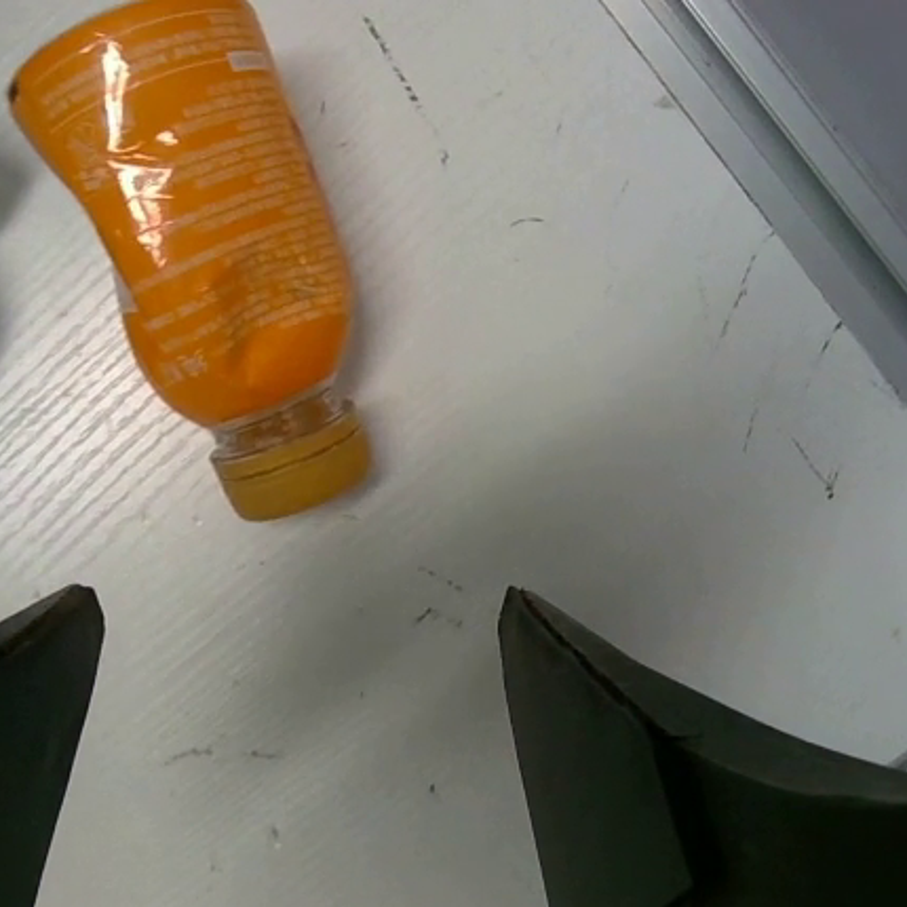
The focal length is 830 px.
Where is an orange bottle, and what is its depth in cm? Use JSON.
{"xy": [152, 106], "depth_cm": 17.1}
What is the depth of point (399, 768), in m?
0.254
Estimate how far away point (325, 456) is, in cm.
20.8
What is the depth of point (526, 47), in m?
0.227
